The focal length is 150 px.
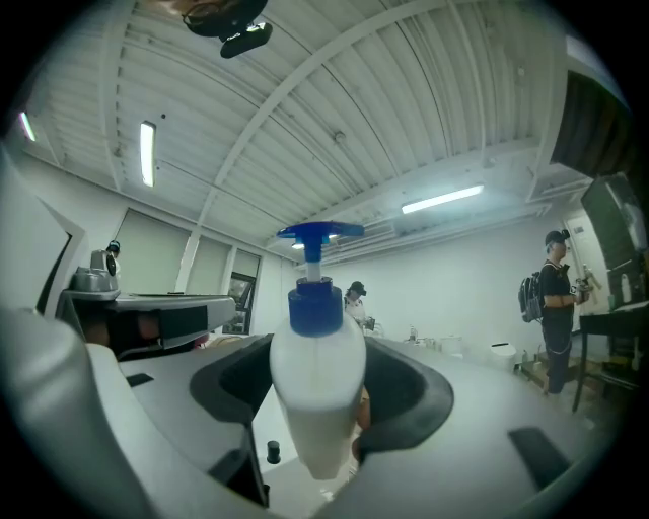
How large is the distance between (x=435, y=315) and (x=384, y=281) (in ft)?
4.043

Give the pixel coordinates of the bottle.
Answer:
(316, 390)

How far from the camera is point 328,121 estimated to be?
124.1cm

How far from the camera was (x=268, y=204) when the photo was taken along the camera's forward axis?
2.507m

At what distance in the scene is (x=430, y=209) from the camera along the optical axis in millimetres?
2320

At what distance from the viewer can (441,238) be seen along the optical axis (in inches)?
100.41

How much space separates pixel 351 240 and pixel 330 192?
1.268m

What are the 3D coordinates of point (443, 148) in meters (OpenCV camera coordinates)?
(1.421, -1.334, 1.290)

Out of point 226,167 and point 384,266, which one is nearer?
point 226,167

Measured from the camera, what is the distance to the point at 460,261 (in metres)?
2.272

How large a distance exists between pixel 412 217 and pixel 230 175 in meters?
3.153

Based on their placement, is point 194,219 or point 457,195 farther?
point 194,219

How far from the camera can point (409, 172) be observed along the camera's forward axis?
1.702 m

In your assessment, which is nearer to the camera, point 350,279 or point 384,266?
point 384,266

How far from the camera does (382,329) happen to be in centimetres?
288.2

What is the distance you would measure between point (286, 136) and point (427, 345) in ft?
10.723

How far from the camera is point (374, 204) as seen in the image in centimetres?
241.0

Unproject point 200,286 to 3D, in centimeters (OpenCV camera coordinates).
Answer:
(-266.0, 55.1, 275.6)
